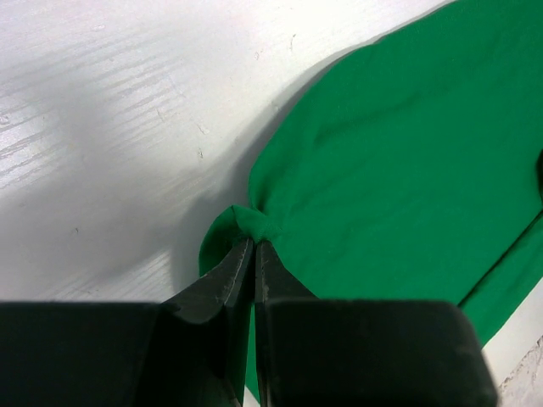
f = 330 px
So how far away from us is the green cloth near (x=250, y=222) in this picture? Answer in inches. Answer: 5.9 in from the camera.
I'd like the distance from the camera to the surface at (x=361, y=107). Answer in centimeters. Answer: I'd say 21.5 cm.
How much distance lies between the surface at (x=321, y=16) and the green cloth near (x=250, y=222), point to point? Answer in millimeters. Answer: About 128 mm.
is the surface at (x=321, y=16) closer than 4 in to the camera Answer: Nope.
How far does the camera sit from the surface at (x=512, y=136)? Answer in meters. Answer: The surface at (x=512, y=136) sits about 0.311 m away.
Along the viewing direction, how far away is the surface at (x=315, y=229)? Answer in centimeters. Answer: Estimated at 22.0 cm.
